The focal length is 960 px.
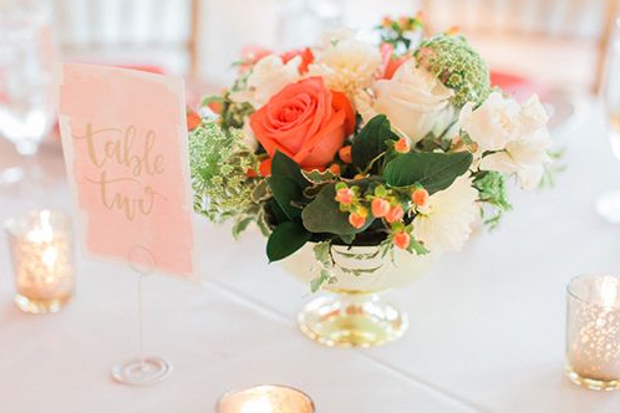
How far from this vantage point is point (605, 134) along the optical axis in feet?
5.13

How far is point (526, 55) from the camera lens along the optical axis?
3302 millimetres

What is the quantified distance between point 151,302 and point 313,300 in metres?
0.17

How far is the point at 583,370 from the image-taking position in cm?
90

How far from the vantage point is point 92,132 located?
0.84 meters

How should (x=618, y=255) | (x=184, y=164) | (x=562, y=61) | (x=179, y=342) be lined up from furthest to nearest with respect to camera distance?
(x=562, y=61), (x=618, y=255), (x=179, y=342), (x=184, y=164)

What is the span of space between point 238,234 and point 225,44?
300cm

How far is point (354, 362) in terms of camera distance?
93cm

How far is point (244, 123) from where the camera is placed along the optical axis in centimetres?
97

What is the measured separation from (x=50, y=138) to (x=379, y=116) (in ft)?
2.43

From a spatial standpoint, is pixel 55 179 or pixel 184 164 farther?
pixel 55 179

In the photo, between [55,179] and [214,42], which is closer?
[55,179]

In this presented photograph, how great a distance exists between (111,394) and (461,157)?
1.24 feet

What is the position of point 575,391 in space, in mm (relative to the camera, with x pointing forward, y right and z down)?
(889, 244, 170)

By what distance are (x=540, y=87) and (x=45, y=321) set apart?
0.83 metres

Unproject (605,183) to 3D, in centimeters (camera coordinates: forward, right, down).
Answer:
(138, 42, -3)

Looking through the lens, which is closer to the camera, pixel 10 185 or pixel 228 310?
pixel 228 310

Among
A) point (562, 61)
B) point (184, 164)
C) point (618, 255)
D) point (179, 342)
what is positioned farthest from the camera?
point (562, 61)

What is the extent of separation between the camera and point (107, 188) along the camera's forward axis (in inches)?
33.9

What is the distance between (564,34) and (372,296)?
4.84 feet

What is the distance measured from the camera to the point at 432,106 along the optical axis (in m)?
0.85

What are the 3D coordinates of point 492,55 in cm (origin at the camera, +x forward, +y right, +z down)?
(317, 60, -50)

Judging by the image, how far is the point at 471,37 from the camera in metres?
2.45
